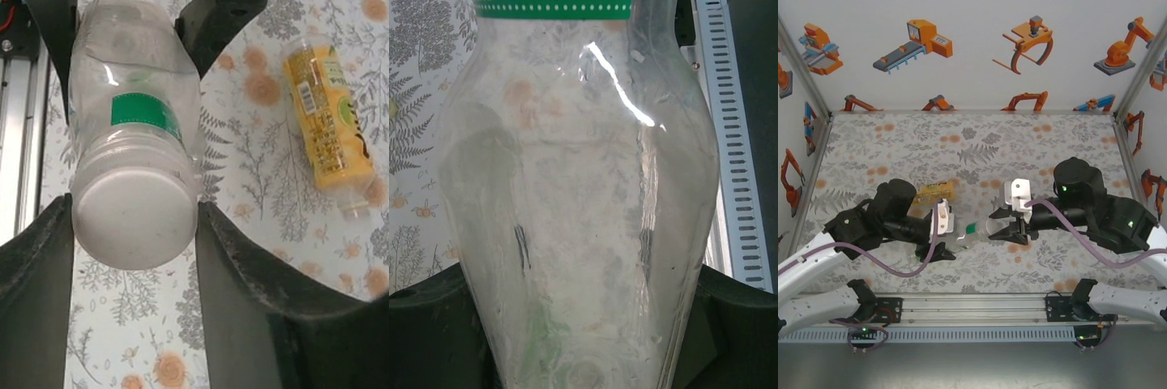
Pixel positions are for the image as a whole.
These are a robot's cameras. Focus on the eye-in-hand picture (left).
Operator: Need depth of the green label at (144, 118) from the camera.
Robot: about 16.4 centimeters
Operator: How far are the pincers' tips from the whitish bottle cap at (131, 214)?
Robot: about 1.0 centimeters
Operator: lateral delta fingertips to the green label at (144, 118)
Robot: right 0.2 centimeters
